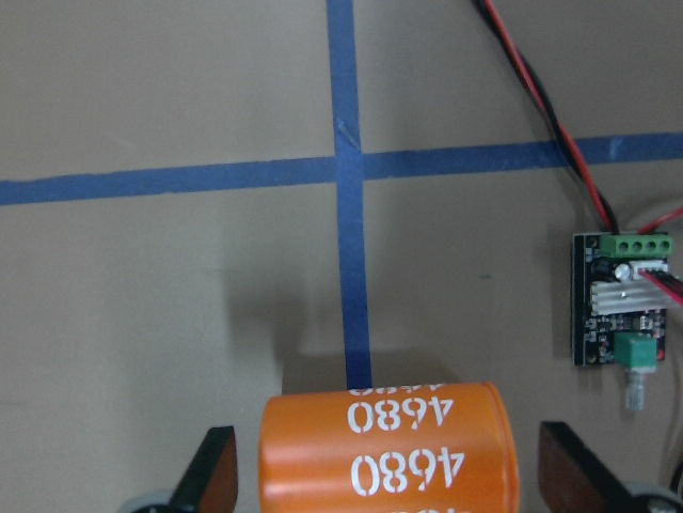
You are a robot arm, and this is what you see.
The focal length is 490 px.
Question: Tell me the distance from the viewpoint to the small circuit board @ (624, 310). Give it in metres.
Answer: 0.179 m.

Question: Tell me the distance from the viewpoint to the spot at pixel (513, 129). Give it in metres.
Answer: 0.188 m.

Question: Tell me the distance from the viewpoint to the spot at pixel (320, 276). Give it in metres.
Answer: 0.195 m.

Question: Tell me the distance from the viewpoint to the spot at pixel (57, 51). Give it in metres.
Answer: 0.193 m.

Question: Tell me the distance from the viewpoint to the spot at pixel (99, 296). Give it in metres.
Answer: 0.199 m.

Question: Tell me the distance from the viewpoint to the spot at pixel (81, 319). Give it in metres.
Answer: 0.201 m.

